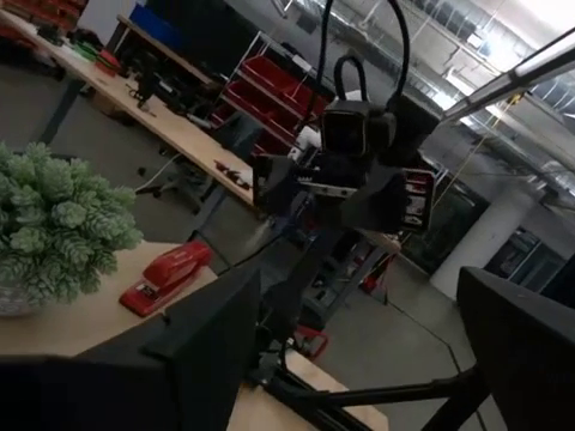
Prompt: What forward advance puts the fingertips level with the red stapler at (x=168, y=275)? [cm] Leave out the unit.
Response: 32.2

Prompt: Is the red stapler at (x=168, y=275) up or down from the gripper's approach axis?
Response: down

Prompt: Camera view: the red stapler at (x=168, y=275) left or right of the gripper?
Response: left

